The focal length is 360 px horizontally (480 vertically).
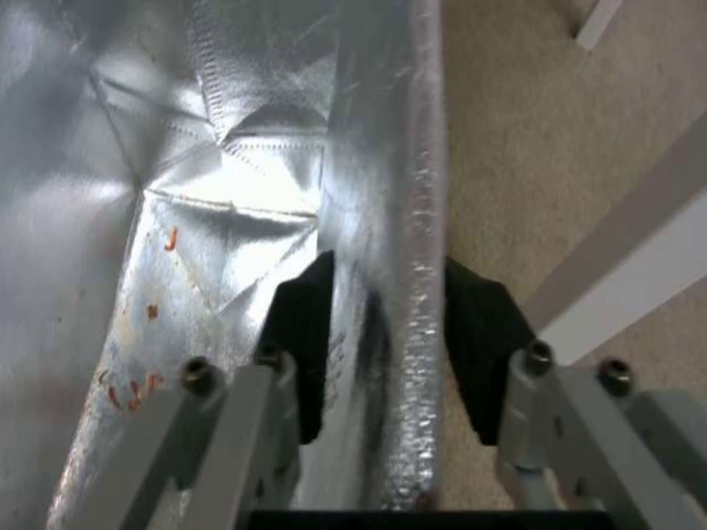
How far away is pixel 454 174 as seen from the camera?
16.69 inches

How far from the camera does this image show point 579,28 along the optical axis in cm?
57.9

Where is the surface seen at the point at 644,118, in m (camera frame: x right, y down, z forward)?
(0.435, -0.168, 0.518)

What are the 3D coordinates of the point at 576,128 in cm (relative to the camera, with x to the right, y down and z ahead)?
(31.3, -14.7, 48.9)

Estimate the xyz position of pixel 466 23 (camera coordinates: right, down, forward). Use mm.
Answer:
(181, -288, 551)

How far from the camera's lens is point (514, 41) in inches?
21.65

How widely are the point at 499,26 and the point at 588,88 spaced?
15.1 centimetres

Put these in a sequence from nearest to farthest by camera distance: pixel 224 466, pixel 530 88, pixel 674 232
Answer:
pixel 224 466
pixel 674 232
pixel 530 88

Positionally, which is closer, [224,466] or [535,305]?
[224,466]

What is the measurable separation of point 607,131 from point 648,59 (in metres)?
0.20

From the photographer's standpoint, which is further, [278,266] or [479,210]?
[479,210]

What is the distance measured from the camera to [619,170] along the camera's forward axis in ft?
1.53

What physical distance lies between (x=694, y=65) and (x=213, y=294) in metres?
0.81

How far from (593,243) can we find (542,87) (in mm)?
404

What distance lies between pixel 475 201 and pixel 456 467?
224 millimetres

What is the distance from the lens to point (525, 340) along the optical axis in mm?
87

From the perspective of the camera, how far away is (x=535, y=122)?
48.1cm

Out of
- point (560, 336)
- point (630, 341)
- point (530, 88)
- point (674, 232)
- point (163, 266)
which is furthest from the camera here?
point (530, 88)

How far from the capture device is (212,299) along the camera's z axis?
32.8cm

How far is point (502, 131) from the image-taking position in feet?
1.52

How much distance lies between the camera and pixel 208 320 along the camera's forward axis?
32.2cm

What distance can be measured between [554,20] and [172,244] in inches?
25.31

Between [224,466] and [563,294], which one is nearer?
[224,466]
